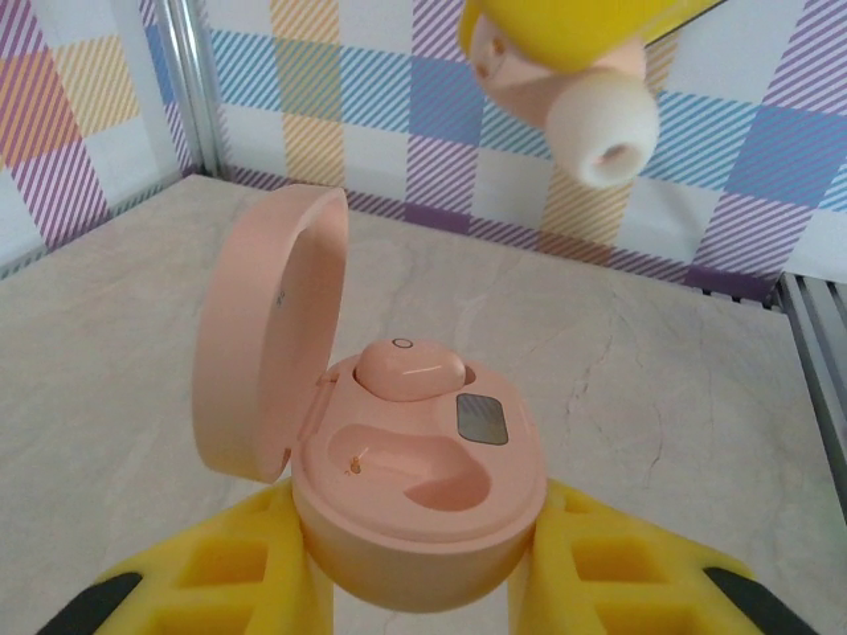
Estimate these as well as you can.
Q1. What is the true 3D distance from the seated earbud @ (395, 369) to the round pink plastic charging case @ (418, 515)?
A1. 33 mm

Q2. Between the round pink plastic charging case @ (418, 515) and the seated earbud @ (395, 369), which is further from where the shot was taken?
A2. the seated earbud

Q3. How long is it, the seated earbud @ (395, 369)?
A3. 21 mm

